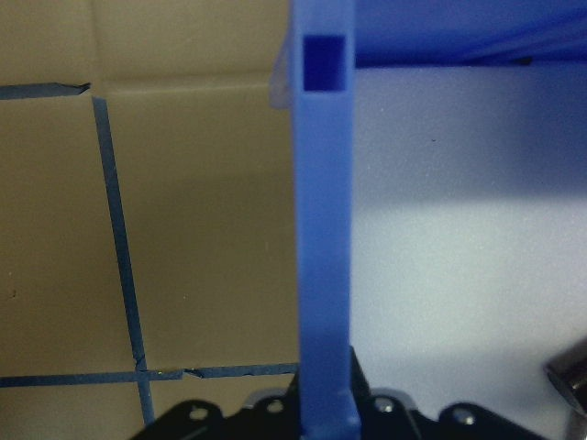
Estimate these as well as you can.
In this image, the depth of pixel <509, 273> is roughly 23 centimetres.
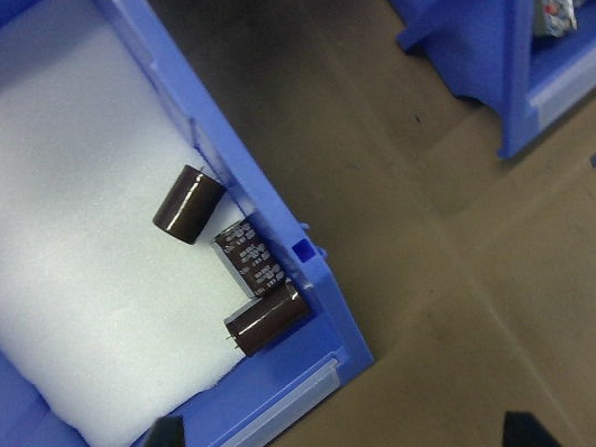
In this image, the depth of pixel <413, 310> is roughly 40 centimetres.
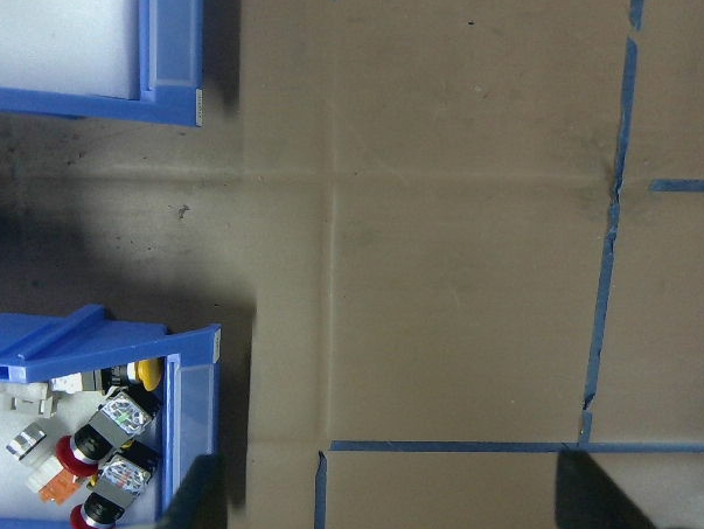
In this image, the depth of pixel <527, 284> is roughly 46 centimetres.
